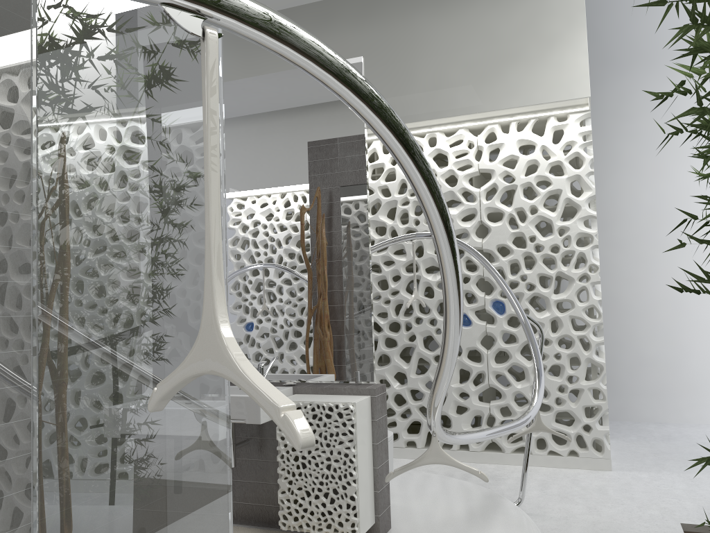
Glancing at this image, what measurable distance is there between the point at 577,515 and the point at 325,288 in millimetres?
2327

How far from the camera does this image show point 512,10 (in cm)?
530

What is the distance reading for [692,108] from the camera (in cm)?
226

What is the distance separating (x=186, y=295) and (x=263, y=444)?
207cm

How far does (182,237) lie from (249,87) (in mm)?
2394

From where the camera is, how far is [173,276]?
1877 millimetres

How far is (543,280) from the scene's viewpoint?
658 cm

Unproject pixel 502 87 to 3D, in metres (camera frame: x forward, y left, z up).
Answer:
(5.29, -1.27, 1.54)

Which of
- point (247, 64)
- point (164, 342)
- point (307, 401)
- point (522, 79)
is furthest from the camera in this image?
point (247, 64)

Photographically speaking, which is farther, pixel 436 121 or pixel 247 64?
pixel 247 64

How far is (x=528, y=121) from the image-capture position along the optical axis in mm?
5635

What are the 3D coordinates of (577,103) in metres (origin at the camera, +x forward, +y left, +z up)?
(5.34, -1.93, 1.42)

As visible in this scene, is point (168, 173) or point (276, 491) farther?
point (276, 491)

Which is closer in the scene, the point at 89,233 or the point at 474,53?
the point at 89,233

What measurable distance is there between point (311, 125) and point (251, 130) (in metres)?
0.44

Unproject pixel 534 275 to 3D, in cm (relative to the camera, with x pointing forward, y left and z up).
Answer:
(551, -161, -8)

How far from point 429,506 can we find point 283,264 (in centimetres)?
184

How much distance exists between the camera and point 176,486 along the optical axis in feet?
6.02

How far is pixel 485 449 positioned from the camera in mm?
5713

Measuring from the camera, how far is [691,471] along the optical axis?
512 centimetres

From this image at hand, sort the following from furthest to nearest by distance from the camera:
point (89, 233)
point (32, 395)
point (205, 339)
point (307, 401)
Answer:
point (307, 401) → point (89, 233) → point (32, 395) → point (205, 339)

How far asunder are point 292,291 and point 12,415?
2489 millimetres

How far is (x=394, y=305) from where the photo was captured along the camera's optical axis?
6.00 metres
